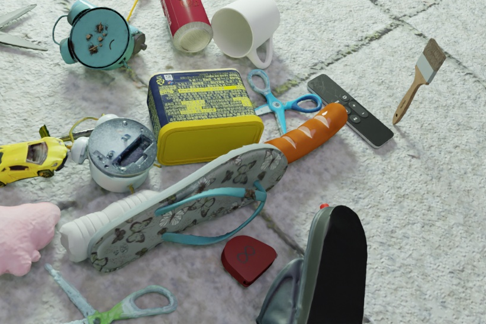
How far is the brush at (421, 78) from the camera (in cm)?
77.2
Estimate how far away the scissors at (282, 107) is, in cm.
80.2
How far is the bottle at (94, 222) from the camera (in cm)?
61.6
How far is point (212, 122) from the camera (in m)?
0.68
